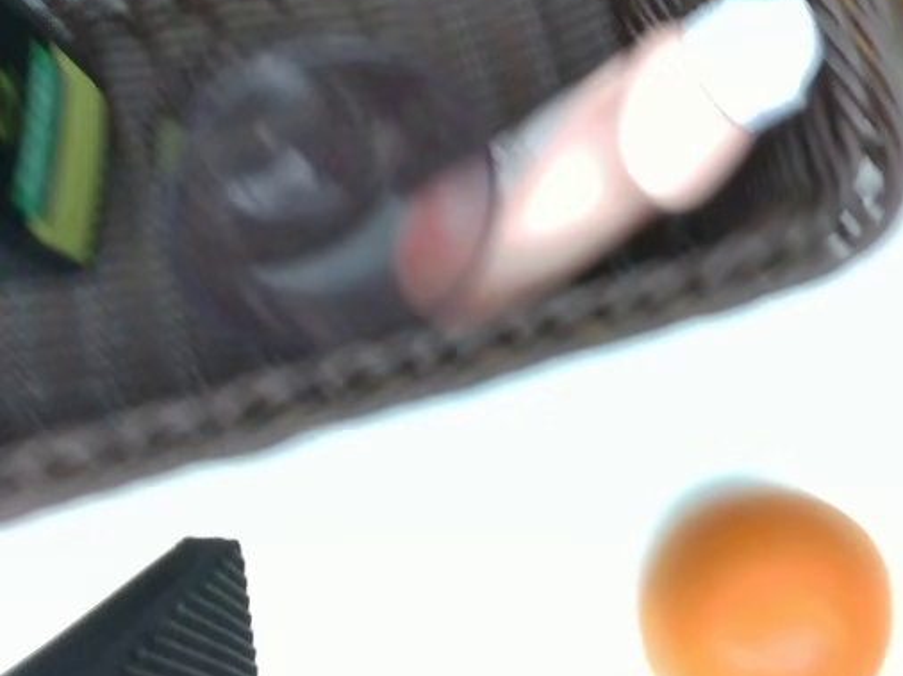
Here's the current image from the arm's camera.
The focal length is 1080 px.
Does the hand have to go higher or lower in its camera image to point at the peach?

down

What's the approach distance from the fingertips to the peach, in m?

0.102

In this wrist-cam shot, is the peach on the left or the right side of the fingers?

right

